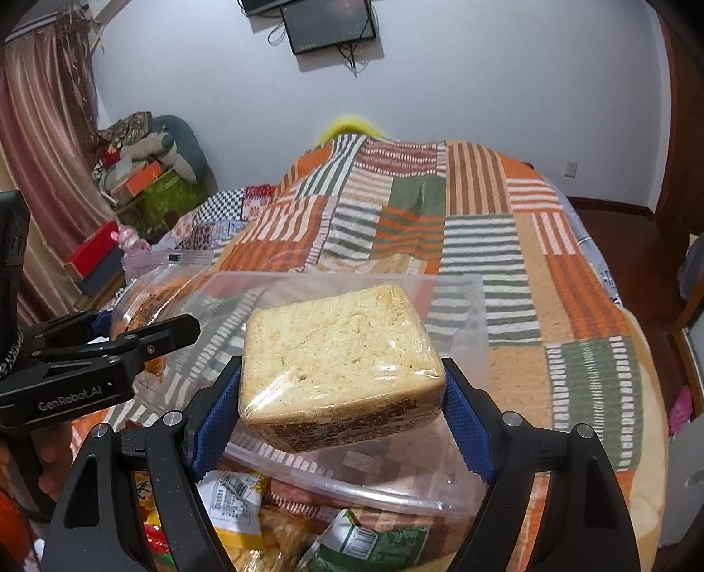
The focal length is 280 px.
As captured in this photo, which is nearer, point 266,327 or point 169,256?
point 266,327

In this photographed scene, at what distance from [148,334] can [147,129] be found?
182.0 centimetres

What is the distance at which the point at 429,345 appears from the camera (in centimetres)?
9.6

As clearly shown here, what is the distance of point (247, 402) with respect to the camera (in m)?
0.086

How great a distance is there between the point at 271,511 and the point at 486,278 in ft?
1.074

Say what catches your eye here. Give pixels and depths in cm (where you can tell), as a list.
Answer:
- wrapped bread block (339, 353): 9.8 cm
- clear plastic box (462, 308)
- patchwork striped blanket (484, 227): 40.6 cm

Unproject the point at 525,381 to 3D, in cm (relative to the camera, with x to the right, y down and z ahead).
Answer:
(13.6, 7.3, 17.9)

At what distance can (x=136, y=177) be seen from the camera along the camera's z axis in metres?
1.060

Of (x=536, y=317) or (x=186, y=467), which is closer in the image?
(x=186, y=467)

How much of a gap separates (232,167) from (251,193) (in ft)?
2.553

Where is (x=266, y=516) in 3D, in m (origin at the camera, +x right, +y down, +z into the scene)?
(-0.049, 0.137, 0.119)

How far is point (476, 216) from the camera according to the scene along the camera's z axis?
43.0cm

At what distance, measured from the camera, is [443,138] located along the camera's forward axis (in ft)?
3.975

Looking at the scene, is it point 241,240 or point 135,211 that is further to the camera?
point 135,211

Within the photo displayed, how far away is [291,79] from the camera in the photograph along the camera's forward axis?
1.082 m

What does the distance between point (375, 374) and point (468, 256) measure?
0.334 meters

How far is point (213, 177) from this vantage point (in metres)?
1.518

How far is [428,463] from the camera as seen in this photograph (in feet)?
0.502
